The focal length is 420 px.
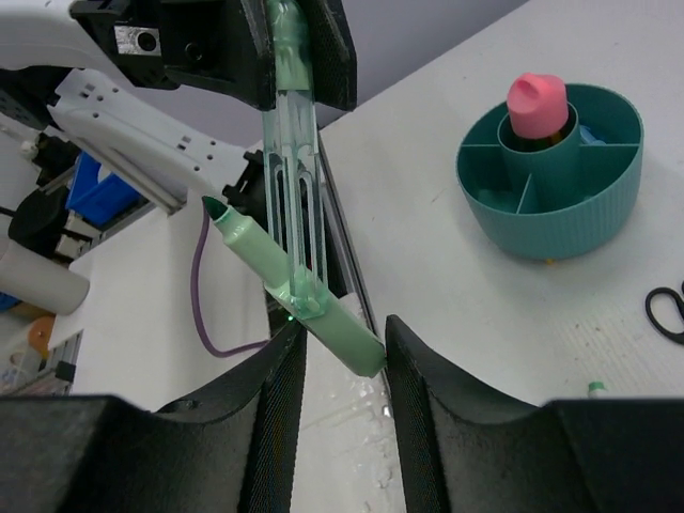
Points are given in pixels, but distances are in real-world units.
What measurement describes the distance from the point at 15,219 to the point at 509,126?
205.1 cm

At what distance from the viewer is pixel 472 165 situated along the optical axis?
0.410 metres

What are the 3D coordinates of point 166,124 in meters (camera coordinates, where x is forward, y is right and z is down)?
(0.426, -0.188, -0.142)

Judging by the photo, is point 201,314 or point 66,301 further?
point 66,301

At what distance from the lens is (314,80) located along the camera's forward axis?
10.7 cm

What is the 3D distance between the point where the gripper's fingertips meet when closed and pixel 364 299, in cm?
34.0

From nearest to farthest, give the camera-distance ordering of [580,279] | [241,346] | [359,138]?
[580,279] < [241,346] < [359,138]

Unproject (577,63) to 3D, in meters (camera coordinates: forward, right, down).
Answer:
(0.511, 0.279, -0.245)

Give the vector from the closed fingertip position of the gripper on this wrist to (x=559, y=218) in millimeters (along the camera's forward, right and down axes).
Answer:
(176, 164, -53)

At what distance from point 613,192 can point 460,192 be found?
0.197m

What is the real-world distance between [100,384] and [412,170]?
1.842 ft

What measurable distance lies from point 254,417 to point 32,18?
0.382 m

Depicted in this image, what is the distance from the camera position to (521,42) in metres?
0.578

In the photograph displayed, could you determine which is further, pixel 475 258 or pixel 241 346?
pixel 241 346

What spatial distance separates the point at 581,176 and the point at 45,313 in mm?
2534

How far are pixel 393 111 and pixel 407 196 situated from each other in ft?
0.578

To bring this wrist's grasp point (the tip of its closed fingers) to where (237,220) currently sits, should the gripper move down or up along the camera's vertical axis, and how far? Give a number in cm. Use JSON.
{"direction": "up", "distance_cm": 2.9}

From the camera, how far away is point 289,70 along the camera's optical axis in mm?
100

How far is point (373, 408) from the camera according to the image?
1.339 feet

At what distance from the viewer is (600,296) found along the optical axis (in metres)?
0.366

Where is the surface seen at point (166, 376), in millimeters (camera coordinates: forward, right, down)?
(574, -253, 156)

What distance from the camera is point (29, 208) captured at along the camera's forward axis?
173.2cm

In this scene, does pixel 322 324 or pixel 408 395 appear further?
pixel 322 324

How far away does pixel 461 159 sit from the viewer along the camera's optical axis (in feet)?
1.301

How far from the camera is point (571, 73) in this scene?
1.665ft

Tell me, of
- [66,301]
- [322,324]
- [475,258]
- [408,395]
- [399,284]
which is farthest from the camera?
[66,301]

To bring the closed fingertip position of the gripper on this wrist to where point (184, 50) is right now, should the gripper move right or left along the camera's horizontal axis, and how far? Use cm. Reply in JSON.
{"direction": "left", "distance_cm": 5.6}
